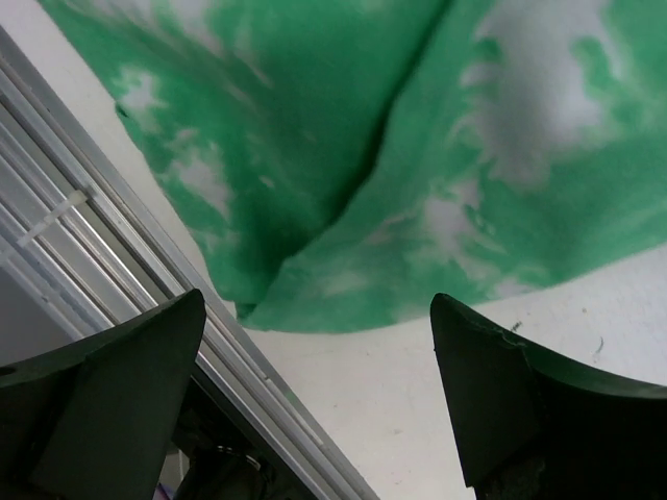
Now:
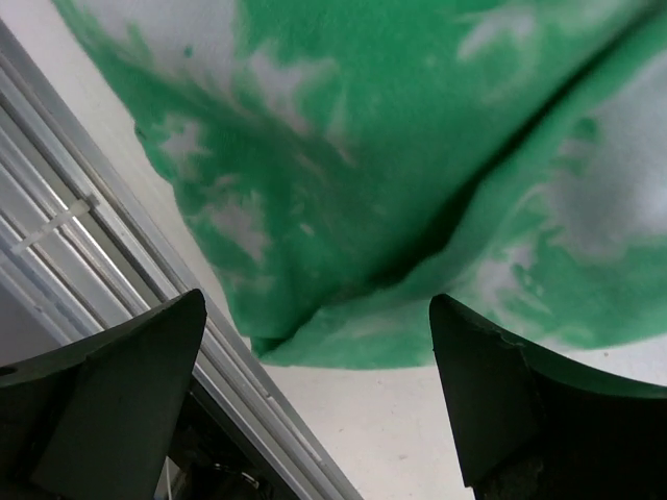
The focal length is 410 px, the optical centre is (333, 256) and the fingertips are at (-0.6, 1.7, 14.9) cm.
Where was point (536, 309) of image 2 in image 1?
[491, 250]
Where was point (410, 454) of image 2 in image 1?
[404, 428]
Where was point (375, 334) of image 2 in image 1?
[347, 292]
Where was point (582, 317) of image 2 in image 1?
[533, 253]
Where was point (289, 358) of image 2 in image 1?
[267, 320]
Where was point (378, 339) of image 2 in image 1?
[351, 296]
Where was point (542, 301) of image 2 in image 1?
[496, 241]
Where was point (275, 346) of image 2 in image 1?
[253, 307]
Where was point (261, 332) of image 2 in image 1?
[242, 298]
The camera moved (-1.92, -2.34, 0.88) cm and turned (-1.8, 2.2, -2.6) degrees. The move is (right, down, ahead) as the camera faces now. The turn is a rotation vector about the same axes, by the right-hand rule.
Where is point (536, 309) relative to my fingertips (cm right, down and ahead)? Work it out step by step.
In image 1: (491, 250)
Lens distortion: small
Without the rotation = (491, 250) rotated by (1.8, -2.2, 2.6) degrees = (474, 244)
Disparity in y = 244 - 309 = -65 px
Pixels from centre = 244 - 256 = -12 px
Depth = (focal length * move down - pixels from centre * move ahead) / disparity = (410 * (-2.34) - (-12) * 0.88) / (-65) = (-959.4 - (-10.56)) / (-65) = -948.84 / (-65) = 14.6 cm
Right of the camera = (x - centre x) * depth / focal length = (536 - 333) * 14.6 / 410 = 7.2 cm
Down from the camera = (y - centre y) * depth / focal length = (309 - 256) * 14.6 / 410 = 1.9 cm
From the fingertips = (right, down, depth) - fingertips = (7.2, 1.9, 14.6) - (-0.6, 1.7, 14.9) = (7.8, 0.2, -0.3) cm
If I closed now, would that point be between the fingertips? no
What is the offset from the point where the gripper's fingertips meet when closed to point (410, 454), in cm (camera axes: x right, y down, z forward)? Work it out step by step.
In image 1: (404, 428)
Lens distortion: small
Without the rotation = (404, 428) rotated by (1.8, -2.2, 2.6) degrees = (380, 415)
Disparity in y = 415 - 454 = -39 px
Pixels from centre = 415 - 256 = 159 px
Depth = (focal length * move down - pixels from centre * move ahead) / disparity = (410 * (-2.34) - 159 * 0.88) / (-39) = (-959.4 - 139.92) / (-39) = -1099.32 / (-39) = 28.2 cm
Right of the camera ~ 5.3 cm
Down from the camera ~ 13.8 cm
From the fingertips = (right, down, depth) - fingertips = (5.3, 13.8, 28.2) - (-0.6, 1.7, 14.9) = (5.9, 12.1, 13.3) cm
If I closed now, would that point be between the fingertips? no
